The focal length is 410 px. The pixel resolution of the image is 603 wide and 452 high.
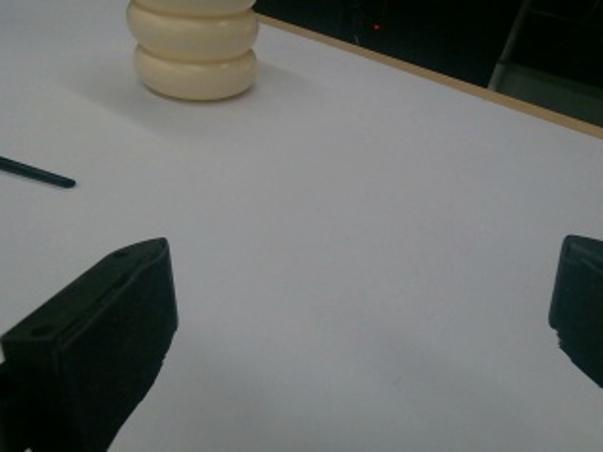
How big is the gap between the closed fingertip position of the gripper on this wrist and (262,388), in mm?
82

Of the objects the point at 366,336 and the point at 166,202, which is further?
the point at 166,202

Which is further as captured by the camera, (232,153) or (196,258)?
(232,153)

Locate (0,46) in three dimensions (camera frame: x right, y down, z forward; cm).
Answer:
(-27.9, -16.8, 39.7)

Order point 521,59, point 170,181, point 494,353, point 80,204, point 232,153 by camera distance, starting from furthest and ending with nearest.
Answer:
1. point 521,59
2. point 232,153
3. point 170,181
4. point 80,204
5. point 494,353

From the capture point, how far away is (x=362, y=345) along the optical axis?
0.180 meters

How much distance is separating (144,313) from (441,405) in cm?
13.3

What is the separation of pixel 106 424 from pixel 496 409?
154 mm

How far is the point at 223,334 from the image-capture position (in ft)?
0.587

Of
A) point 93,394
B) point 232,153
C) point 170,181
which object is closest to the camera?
point 93,394

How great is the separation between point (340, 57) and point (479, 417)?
42.0 centimetres

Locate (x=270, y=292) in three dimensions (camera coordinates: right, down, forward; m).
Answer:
(-0.015, 0.032, 0.199)

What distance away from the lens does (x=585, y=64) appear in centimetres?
145.6

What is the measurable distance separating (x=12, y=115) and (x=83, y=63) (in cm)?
11.1

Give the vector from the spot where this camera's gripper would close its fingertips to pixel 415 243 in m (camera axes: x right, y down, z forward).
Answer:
(0.051, 0.004, 0.125)

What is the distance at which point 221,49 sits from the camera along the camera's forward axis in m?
0.320

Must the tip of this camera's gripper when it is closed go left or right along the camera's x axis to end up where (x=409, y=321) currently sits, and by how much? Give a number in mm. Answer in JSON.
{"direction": "right", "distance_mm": 36}

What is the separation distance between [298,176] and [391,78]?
0.764 ft

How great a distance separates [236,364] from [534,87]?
1818 millimetres

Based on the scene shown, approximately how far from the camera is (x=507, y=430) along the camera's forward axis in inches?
6.19

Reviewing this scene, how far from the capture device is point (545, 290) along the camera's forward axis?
0.715ft

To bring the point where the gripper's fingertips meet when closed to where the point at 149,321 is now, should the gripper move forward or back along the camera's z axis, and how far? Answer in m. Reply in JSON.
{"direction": "back", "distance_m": 0.032}

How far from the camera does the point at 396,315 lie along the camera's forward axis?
0.195 metres

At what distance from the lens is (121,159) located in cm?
27.1

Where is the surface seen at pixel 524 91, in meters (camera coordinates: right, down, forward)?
(0.911, -0.550, 1.607)

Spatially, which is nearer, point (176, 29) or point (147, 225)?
point (147, 225)

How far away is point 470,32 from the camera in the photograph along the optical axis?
1.623m
